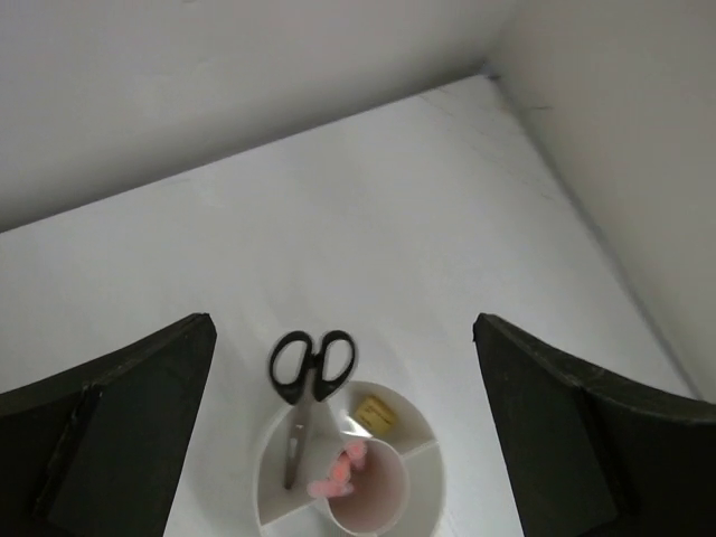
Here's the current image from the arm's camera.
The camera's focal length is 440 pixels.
Prompt: What distance is pixel x=79, y=250 from the camera at? Answer in a sentence.
Response: It's roughly 38.7cm from the lens.

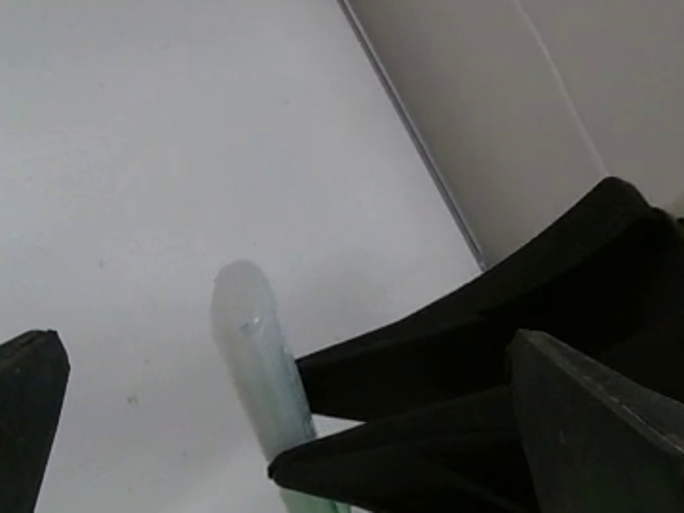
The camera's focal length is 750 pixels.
Prompt: What distance is pixel x=173, y=92 from the camera at? Answer in a sentence.
Response: It's roughly 54.4cm from the lens.

